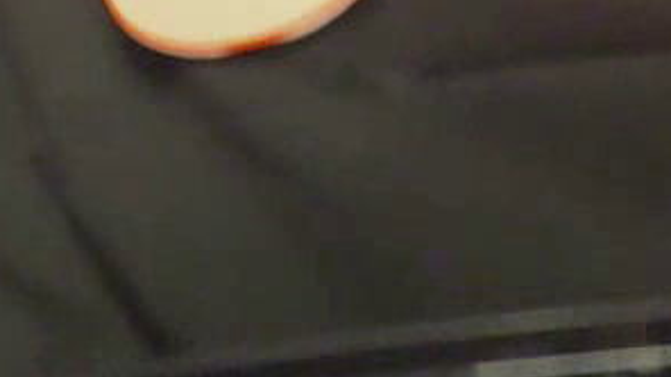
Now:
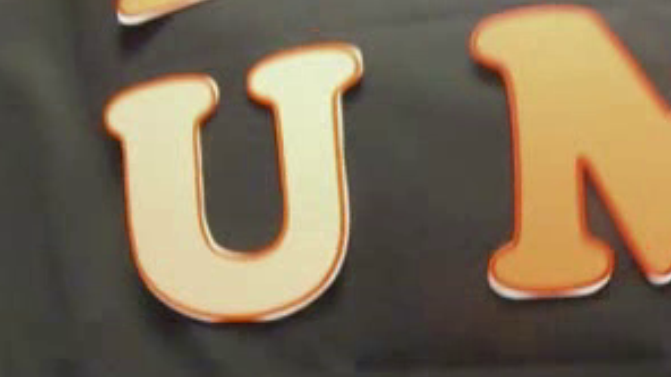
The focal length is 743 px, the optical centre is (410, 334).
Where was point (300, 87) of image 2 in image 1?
out of view
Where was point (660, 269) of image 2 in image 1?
out of view
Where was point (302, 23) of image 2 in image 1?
out of view
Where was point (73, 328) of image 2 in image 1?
[43, 113]
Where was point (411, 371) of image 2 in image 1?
[500, 87]
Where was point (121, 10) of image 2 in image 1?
out of view
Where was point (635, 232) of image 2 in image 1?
out of view
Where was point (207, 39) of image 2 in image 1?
out of view
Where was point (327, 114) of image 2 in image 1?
out of view
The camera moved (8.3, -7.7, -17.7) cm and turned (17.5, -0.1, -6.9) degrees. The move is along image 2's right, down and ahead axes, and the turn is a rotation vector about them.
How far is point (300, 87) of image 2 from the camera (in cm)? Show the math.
Match in image 1: out of view, so can't triangulate
Depth by eye ≈ 75.8 cm
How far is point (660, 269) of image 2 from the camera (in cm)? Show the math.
Match in image 1: out of view, so can't triangulate
Depth by eye ≈ 67.2 cm
